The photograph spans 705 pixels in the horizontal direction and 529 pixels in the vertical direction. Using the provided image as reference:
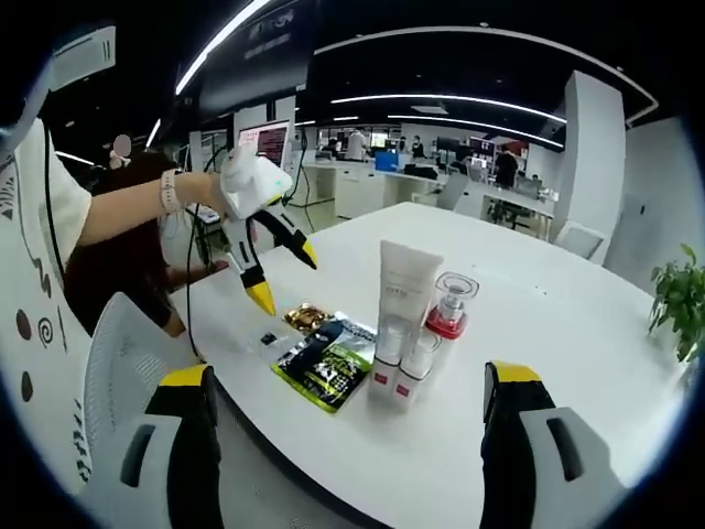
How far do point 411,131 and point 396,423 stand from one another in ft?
18.615

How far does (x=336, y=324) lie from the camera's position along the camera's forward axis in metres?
0.379

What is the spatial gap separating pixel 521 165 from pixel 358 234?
5187mm

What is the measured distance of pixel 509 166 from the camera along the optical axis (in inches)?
114.57

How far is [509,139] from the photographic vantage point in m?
3.636

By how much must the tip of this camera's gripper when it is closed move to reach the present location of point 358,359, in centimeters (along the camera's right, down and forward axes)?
(0.2, 7.8, 18.3)

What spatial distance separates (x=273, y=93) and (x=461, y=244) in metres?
0.741

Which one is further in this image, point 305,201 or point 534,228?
point 305,201

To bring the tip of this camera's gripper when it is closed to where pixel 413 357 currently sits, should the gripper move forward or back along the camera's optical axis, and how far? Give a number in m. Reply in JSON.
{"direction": "forward", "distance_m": 0.070}

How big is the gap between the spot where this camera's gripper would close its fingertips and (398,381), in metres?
0.115

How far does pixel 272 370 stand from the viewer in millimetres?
288

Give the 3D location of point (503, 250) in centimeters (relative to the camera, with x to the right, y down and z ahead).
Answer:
(54.7, -5.2, 69.2)

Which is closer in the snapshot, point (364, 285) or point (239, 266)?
point (239, 266)

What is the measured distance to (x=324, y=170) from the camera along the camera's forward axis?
3530 mm

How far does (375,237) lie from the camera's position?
73.7 cm

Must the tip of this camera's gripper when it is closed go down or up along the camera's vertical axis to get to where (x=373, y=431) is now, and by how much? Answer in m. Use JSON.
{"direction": "down", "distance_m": 0.133}

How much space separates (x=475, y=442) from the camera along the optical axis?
0.184m

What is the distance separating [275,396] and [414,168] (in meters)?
2.757

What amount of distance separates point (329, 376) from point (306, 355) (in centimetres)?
5.0

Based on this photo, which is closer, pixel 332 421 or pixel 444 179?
pixel 332 421

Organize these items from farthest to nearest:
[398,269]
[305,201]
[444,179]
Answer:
[305,201] → [444,179] → [398,269]

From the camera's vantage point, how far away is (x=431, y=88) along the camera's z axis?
3.326m

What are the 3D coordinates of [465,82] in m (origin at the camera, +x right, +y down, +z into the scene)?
(2.041, -3.220, 2.747)

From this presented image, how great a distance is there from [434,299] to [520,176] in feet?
13.389

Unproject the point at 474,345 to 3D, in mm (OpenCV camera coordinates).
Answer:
(207, 132, 329)

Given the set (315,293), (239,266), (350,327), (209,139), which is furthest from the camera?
(209,139)

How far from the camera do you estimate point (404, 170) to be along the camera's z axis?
260.8 cm
